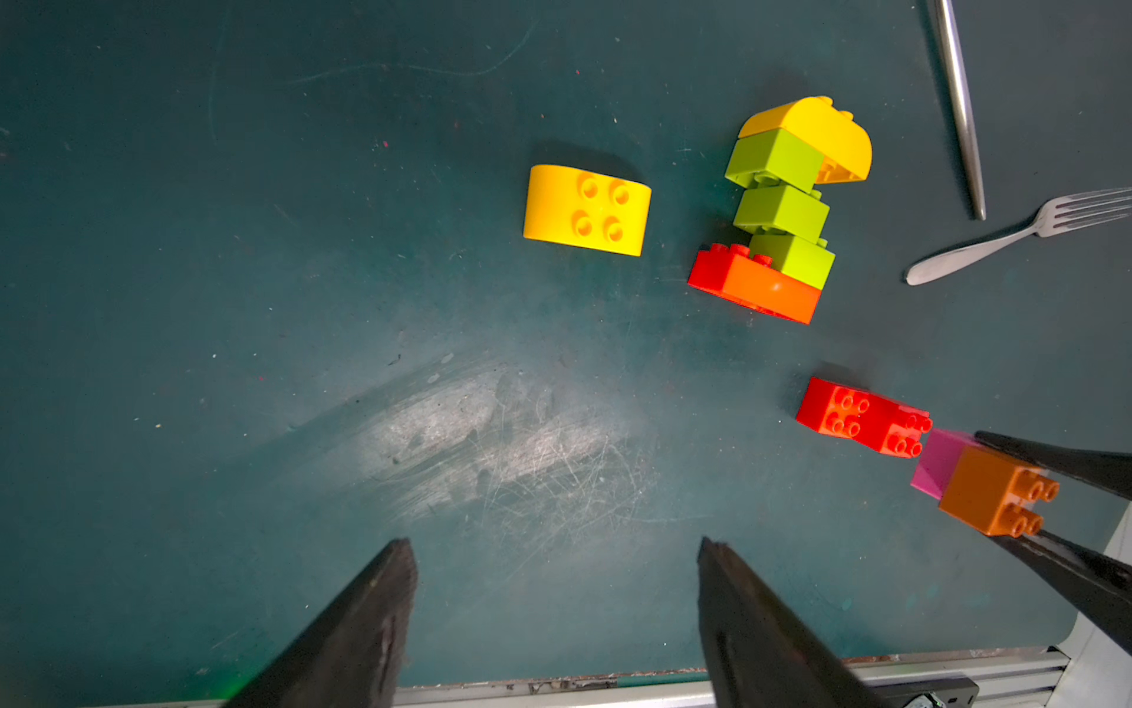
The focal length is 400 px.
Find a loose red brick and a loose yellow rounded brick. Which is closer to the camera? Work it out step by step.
Loose red brick: at (864, 424), depth ~ 26.8 cm
Loose yellow rounded brick: at (586, 209), depth ~ 18.4 cm
Compare the depths: 18.4 < 26.8
Closer to the camera: loose yellow rounded brick
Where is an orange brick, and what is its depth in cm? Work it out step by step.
Pixel: (996, 494)
Endpoints: (982, 533), (1016, 459)
Size in pixels = sqrt((1016 - 982)**2 + (533 - 459)**2) = 81 px
Physical size ~ 3.5 cm
Depth = focal length * physical size / size in pixels = 400 * 3.5 / 81 = 17.3 cm
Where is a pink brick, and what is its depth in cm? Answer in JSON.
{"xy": [940, 459], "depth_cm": 21.0}
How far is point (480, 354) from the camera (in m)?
0.206
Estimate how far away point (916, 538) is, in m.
0.356
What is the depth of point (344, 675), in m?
0.064
